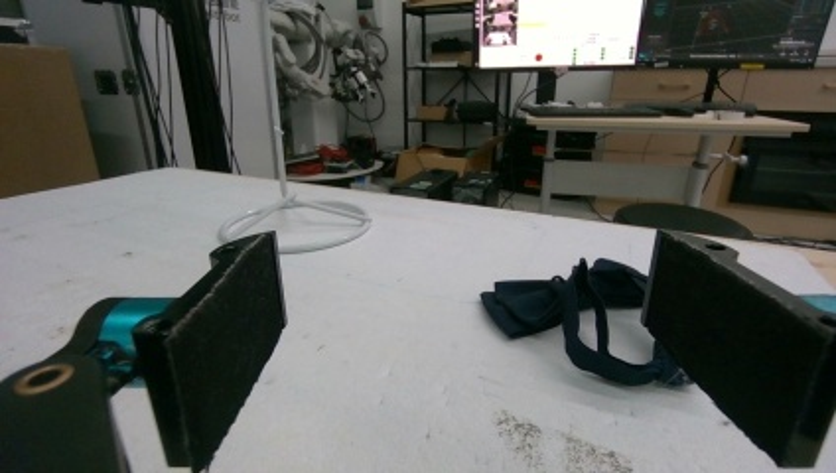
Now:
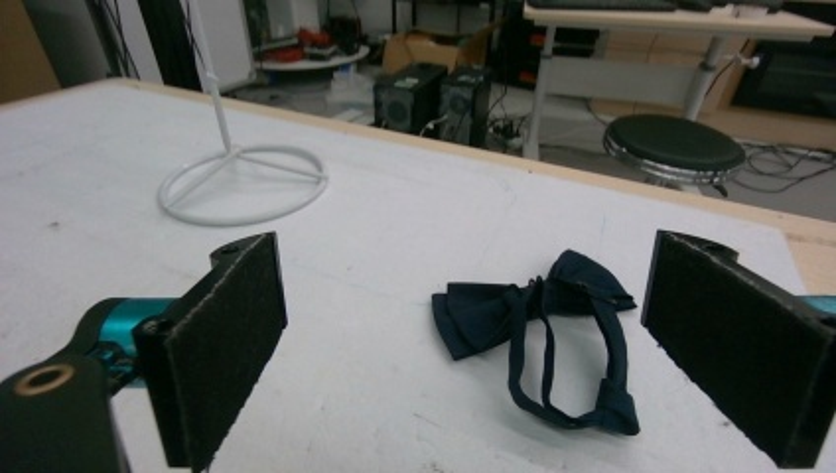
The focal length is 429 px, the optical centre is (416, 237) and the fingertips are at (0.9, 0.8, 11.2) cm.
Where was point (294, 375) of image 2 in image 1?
[360, 351]
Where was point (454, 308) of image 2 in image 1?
[504, 298]
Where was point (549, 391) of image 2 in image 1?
[606, 344]
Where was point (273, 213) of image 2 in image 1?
[323, 244]
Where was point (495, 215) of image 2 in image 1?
[529, 243]
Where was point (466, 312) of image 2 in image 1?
[516, 299]
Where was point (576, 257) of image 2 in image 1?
[610, 263]
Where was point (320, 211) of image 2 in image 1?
[367, 243]
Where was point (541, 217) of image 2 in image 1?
[571, 244]
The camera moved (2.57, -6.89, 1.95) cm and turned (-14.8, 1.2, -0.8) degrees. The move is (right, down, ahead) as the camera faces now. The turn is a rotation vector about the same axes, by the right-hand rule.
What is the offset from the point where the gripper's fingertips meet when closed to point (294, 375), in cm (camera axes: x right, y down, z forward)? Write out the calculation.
In image 1: (360, 351)
Lens distortion: small
Without the rotation = (360, 351) rotated by (14.8, -1.2, 0.8) degrees = (352, 237)
Disparity in y = 237 - 375 = -138 px
Pixels from centre = 237 - 237 = 0 px
Depth = (focal length * move down - pixels from centre * move ahead) / disparity = (429 * (-6.89) - 0 * 1.95) / (-138) = (-2955.81 - 0) / (-138) = -2955.81 / (-138) = 21.4 cm
Right of the camera = (x - centre x) * depth / focal length = (294 - 416) * 21.4 / 429 = -6.1 cm
Down from the camera = (y - centre y) * depth / focal length = (375 - 237) * 21.4 / 429 = 6.9 cm
From the fingertips = (right, down, depth) - fingertips = (-6.1, 6.9, 21.4) - (0.9, 0.8, 11.2) = (-7.0, 6.1, 10.2) cm
If I closed now, would that point be between the fingertips? no
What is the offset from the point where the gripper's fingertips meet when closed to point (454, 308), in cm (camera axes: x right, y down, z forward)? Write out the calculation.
In image 1: (504, 298)
Lens distortion: small
Without the rotation = (504, 298) rotated by (14.8, -1.2, 0.8) degrees = (494, 188)
Disparity in y = 188 - 308 = -120 px
Pixels from centre = 188 - 237 = -49 px
Depth = (focal length * move down - pixels from centre * move ahead) / disparity = (429 * (-6.89) - (-49) * 1.95) / (-120) = (-2955.81 - (-95.55)) / (-120) = -2860.26 / (-120) = 23.8 cm
Right of the camera = (x - centre x) * depth / focal length = (454 - 416) * 23.8 / 429 = 2.1 cm
Down from the camera = (y - centre y) * depth / focal length = (308 - 237) * 23.8 / 429 = 3.9 cm
From the fingertips = (right, down, depth) - fingertips = (2.1, 3.9, 23.8) - (0.9, 0.8, 11.2) = (1.2, 3.1, 12.6) cm
If I closed now, would that point be between the fingertips? no
